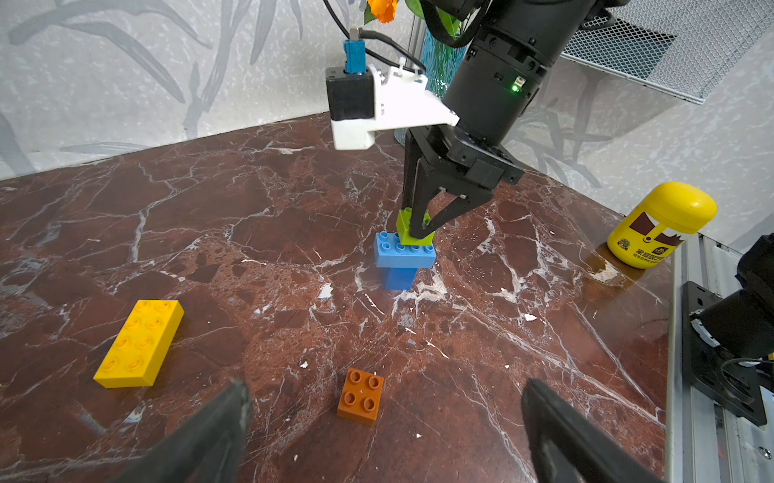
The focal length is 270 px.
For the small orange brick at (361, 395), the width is 3 centimetres.
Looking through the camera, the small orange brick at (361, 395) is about 22 centimetres away.
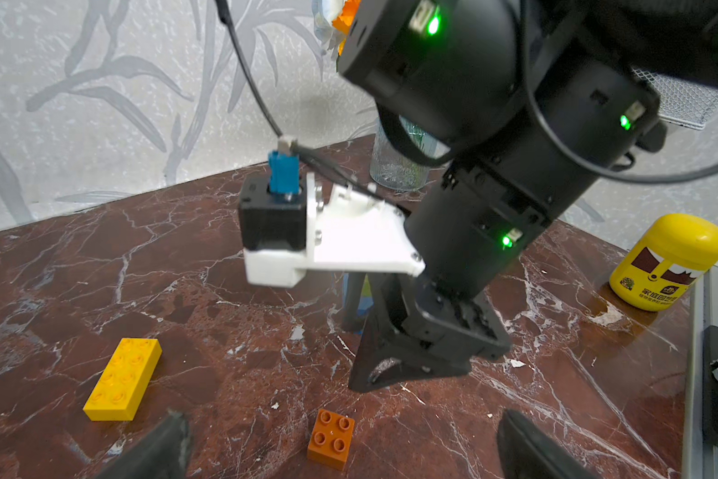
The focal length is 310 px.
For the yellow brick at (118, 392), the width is 4 centimetres.
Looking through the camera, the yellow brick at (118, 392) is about 25 centimetres away.
